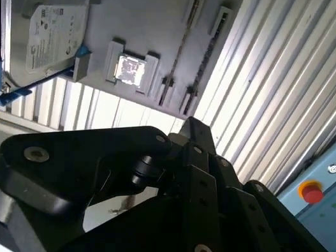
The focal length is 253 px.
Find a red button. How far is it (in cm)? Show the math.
Location: (311, 192)
Edges: (308, 185), (317, 203)
Span in pixels = √((317 − 308)² + (203 − 185)²) = 20 px
Real span ≈ 3.1 cm
Depth = focal length × real span ÷ span in pixels = 253 × 3.1 ÷ 20 = 39.2 cm
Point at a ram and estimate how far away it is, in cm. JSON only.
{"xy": [206, 52], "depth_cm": 32.8}
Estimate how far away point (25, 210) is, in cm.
6.6
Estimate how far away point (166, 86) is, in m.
0.328
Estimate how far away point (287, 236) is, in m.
0.096
